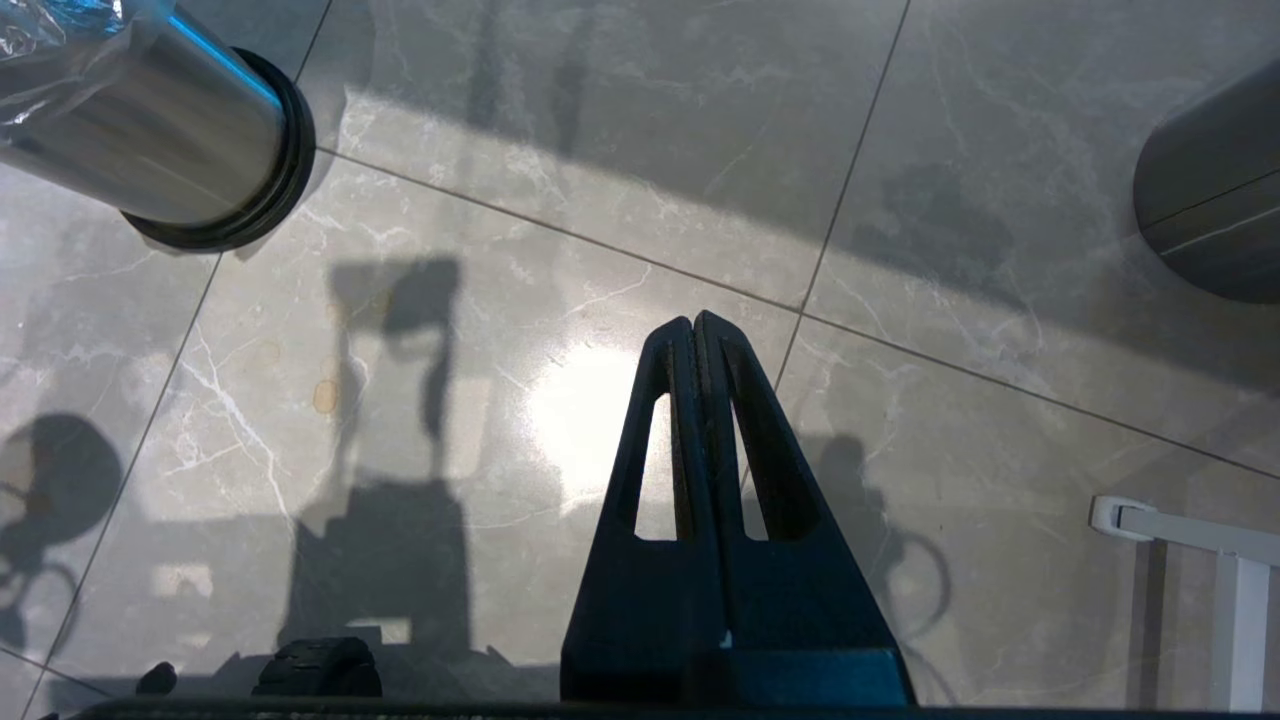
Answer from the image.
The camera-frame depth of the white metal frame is 17 in.
